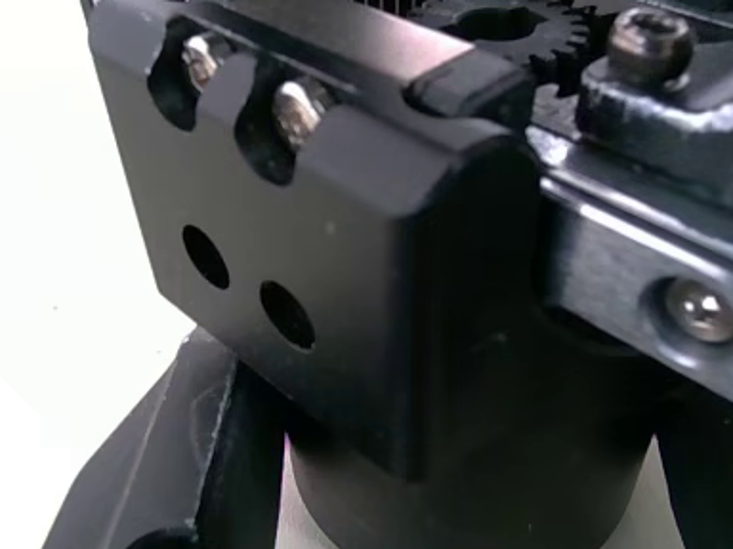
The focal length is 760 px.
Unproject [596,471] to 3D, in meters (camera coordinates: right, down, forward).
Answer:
(0.023, 0.020, 0.076)

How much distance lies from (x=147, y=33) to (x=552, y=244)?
37mm

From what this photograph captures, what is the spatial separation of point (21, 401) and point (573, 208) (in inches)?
3.46

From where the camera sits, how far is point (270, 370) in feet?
0.221

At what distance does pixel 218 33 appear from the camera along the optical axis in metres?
0.060

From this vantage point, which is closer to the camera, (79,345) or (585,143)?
(585,143)

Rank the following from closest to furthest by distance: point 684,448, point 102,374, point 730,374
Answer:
1. point 730,374
2. point 684,448
3. point 102,374

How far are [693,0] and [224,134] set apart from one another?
4.4 centimetres

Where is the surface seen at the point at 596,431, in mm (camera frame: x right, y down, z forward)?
(22, 15, 72)

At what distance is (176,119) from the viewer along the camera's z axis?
61 millimetres

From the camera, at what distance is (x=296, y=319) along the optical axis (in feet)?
0.210

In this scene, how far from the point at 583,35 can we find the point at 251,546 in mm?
54

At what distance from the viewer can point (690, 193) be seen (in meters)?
0.053

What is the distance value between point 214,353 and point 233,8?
31mm

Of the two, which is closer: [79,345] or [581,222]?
[581,222]

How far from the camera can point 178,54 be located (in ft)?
0.203

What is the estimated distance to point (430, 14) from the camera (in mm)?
67

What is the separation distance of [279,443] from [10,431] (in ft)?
0.158

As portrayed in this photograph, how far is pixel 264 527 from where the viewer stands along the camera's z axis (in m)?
0.075

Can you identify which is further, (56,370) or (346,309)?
(56,370)

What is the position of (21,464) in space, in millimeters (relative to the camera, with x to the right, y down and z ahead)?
(-46, 25, 102)

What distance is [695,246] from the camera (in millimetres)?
51

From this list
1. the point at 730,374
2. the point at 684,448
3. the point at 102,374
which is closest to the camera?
the point at 730,374
